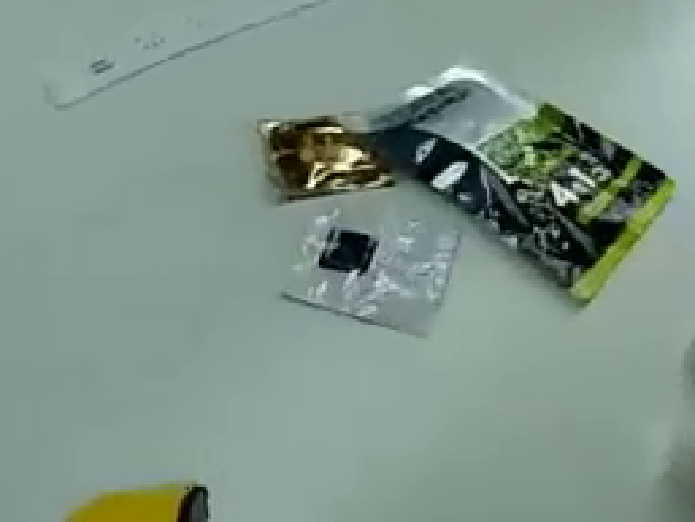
Can you estimate how far pixel (x=417, y=179) is from pixel (x=269, y=509), in cm?

roughly 17.1cm

Between pixel (x=317, y=509) and pixel (x=585, y=463), how far is it, in cm?

About 9.8cm, straight-line.

Distance of pixel (x=417, y=179) from the lens, in cm?

It's about 28.0cm away.

